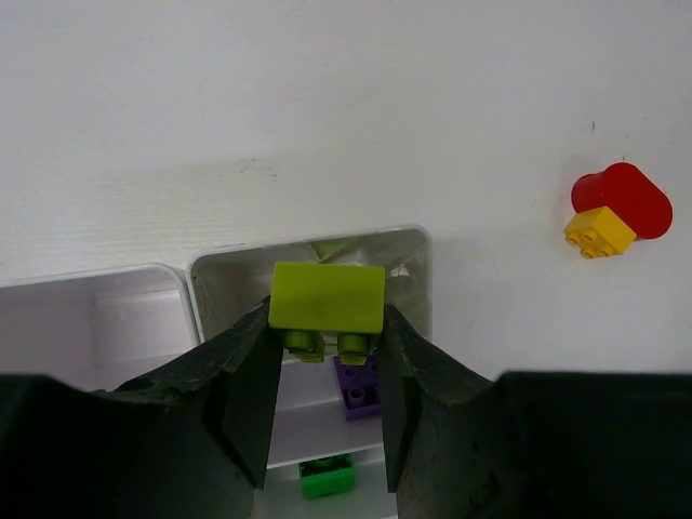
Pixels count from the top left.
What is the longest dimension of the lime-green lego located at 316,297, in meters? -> I make the lime-green lego located at 316,297 about 0.031 m.
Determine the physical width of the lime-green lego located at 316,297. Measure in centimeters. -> I'd put it at 1.9 cm.
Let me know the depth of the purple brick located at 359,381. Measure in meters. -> I'd estimate 0.250 m.
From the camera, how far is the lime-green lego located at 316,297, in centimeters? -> Approximately 11.9 cm.
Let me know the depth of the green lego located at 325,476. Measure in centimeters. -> Roughly 24.4 cm.
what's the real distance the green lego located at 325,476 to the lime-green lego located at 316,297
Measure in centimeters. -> About 16.8 cm, straight-line.
